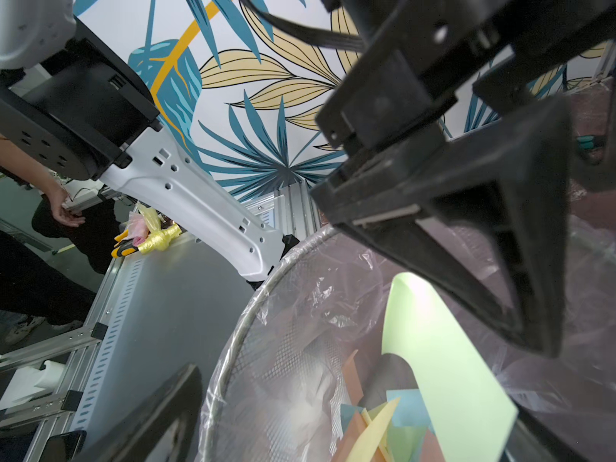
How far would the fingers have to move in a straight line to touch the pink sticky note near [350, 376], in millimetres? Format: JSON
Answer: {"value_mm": 227}
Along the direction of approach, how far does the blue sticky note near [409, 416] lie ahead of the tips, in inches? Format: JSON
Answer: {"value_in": 3.6}
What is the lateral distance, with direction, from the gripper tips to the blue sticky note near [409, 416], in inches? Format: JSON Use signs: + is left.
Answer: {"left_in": -3.3}
